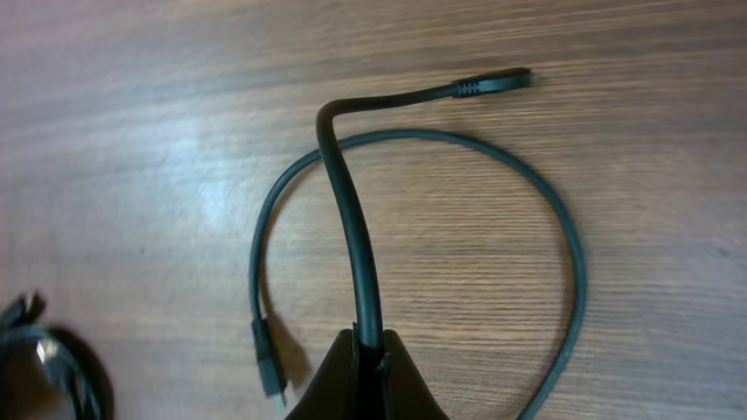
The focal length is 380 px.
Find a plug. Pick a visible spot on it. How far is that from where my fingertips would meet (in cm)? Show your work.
Where the fingertips would meet: at (368, 348), depth ≈ 9.5 cm
Plug: at (509, 79), depth ≈ 19.4 cm
Forward = object depth - fingertip depth = 19.4 - 9.5 = 9.9 cm
Right of the fingertips ≈ 7.2 cm
Down from the fingertips ≈ -10.1 cm
Total distance = √(forward² + right² + down²) = √(9.9² + 7.2² + (-10.1)²) = 15.9 cm
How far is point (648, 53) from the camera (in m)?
0.185
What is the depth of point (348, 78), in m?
0.216
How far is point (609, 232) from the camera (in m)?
0.189
